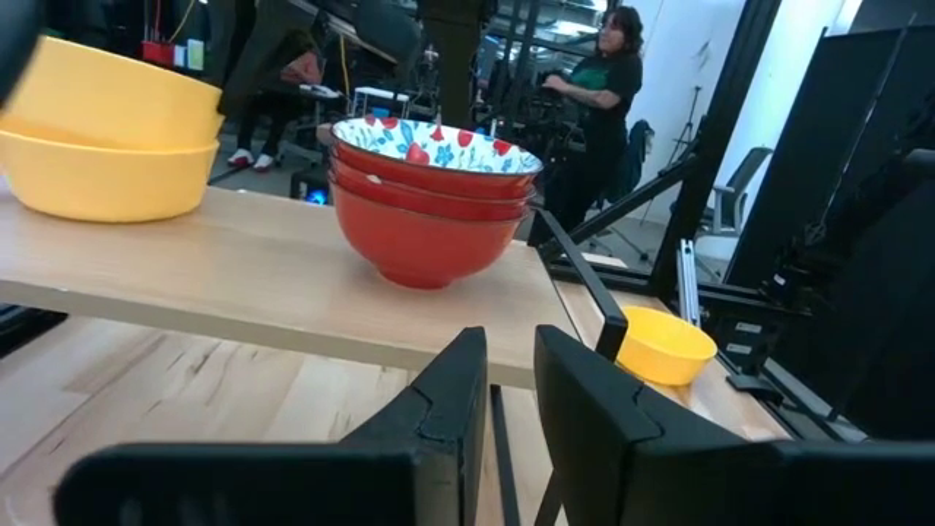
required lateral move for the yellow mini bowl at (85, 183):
left
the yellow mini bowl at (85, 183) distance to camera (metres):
0.247
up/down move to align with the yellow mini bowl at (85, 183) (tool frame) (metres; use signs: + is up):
+0.013
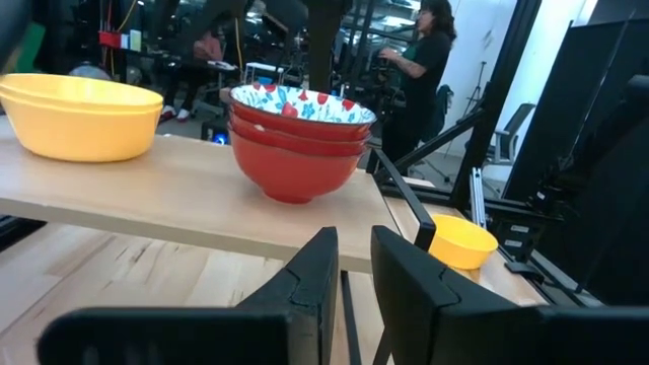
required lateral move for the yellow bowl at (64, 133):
left
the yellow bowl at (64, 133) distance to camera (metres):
0.250
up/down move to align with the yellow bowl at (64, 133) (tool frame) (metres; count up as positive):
+0.008
